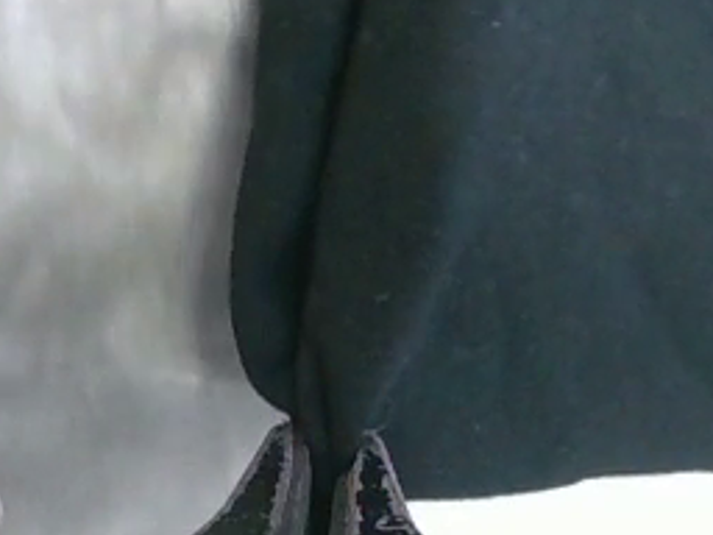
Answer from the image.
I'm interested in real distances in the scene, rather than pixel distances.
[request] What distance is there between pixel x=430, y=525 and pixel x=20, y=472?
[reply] Roughly 8.4 cm in a straight line.
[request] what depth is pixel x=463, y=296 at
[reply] About 18.1 cm.
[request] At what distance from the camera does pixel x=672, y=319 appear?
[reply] Estimated at 21.6 cm.
